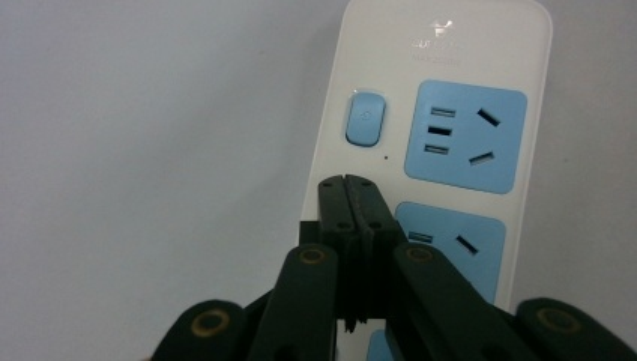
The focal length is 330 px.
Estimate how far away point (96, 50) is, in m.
0.174
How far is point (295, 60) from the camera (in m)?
0.154
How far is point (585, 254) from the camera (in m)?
0.125
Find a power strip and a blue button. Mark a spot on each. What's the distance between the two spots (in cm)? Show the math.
Power strip: at (430, 121), depth ≈ 11.3 cm
Blue button: at (365, 110), depth ≈ 11.7 cm
Offset across the image ≈ 2.2 cm
Depth offset = 11.7 - 11.3 = 0.4 cm
Straight-line distance = sqrt(offset across the image^2 + depth offset^2) = sqrt(2.2^2 + 0.4^2) = 2.2 cm
